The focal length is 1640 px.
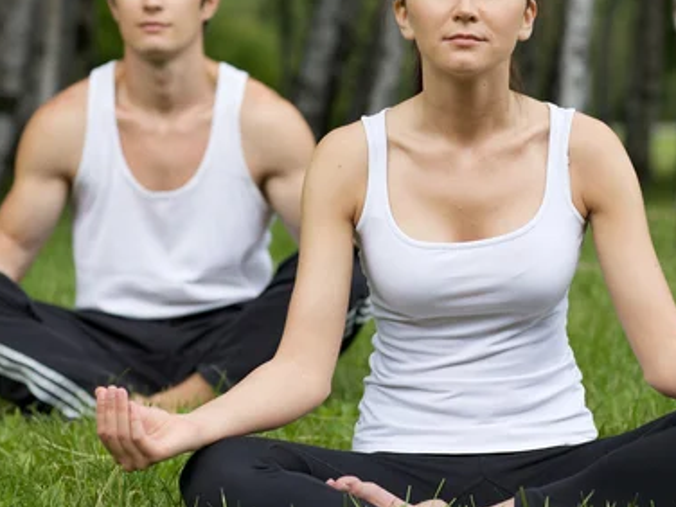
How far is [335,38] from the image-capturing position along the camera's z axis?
16.8 meters

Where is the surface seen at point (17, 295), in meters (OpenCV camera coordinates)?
(-1.14, 0.15, 5.89)

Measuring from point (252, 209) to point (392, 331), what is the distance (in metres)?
2.13

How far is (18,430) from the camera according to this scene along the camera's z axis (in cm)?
524

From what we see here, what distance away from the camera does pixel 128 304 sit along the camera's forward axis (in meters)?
6.17

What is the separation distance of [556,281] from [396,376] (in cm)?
45

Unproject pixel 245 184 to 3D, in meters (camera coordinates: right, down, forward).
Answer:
(-0.34, -0.25, 6.03)

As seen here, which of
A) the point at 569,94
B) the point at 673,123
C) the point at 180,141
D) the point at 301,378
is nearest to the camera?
the point at 301,378

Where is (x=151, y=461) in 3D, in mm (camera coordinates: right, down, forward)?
(-393, 439, 3496)

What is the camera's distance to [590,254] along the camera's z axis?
10.5 m

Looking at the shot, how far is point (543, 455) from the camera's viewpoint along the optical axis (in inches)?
156

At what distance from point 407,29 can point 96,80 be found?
2491 mm

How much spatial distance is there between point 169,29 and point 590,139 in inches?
91.5

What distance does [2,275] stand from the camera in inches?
233

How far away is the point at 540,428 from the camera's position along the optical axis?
3969 millimetres

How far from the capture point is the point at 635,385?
5.64m

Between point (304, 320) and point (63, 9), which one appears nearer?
point (304, 320)

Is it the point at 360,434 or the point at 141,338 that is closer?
the point at 360,434

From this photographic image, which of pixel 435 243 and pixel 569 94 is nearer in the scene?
pixel 435 243

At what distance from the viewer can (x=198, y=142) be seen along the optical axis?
6.09 m

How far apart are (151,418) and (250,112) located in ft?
8.80

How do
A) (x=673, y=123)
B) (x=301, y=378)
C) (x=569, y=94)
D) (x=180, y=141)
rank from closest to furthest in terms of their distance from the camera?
(x=301, y=378)
(x=180, y=141)
(x=569, y=94)
(x=673, y=123)

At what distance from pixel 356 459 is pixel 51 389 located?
1.97 m
